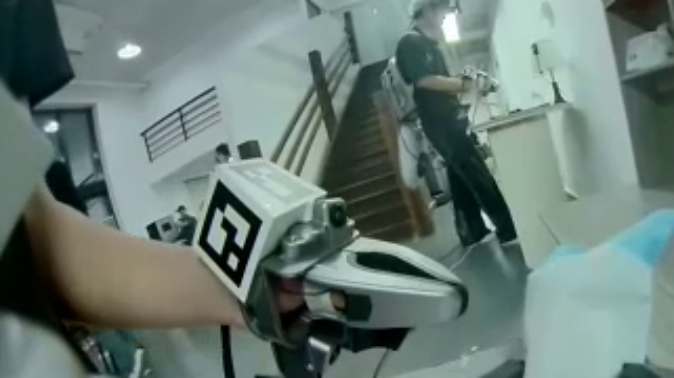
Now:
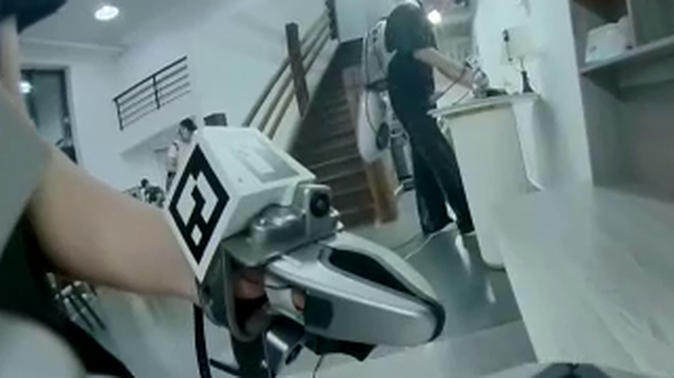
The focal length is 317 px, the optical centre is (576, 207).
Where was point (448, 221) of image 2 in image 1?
[486, 232]
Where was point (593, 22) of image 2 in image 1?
[630, 31]
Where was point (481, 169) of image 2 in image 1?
[523, 179]
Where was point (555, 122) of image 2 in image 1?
[589, 130]
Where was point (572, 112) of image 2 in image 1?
[612, 119]
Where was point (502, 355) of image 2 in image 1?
hidden
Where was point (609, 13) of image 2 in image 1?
[646, 22]
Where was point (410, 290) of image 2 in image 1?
moved
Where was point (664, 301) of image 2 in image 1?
out of view
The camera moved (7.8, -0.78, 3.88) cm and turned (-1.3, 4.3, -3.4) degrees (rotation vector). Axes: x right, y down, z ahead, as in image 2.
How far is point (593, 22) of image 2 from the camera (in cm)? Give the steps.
In image 1: (630, 31)
Lens distortion: too large to triangulate
Estimated depth ≈ 82.4 cm
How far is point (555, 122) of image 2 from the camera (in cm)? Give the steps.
In image 1: (589, 130)
Lens distortion: small
Without the rotation = (589, 130) rotated by (1.3, -4.3, 3.4) degrees = (570, 123)
Shift in x = 570 − 555 = 15 px
Pixels from centre = 570 − 576 = -6 px
Depth = (focal length × move right − pixels from centre × move ahead) / shift = (317 × 7.8 − (-6) × 3.88) / 15 = (2472.6 − (-23.28)) / 15 = 2495.88 / 15 = 166.4 cm
